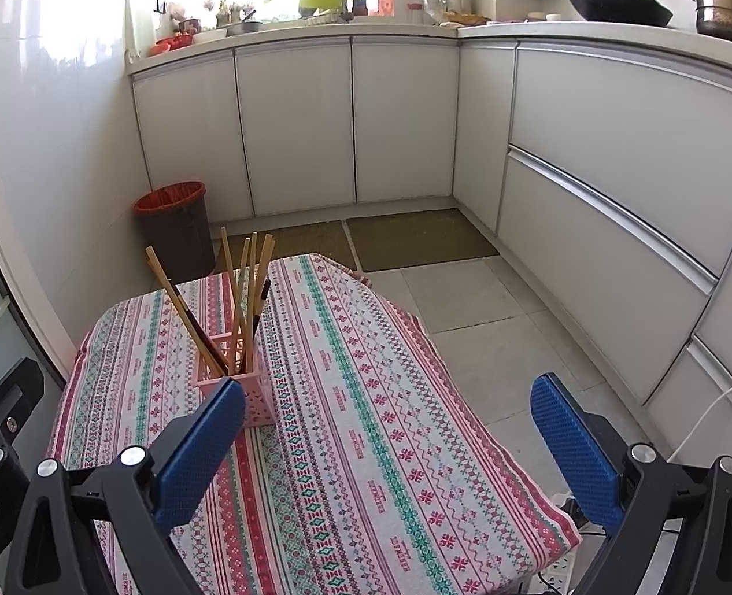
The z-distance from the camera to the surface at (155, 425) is 0.40m.
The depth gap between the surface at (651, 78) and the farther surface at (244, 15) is 0.87m.
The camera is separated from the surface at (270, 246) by 0.39m.
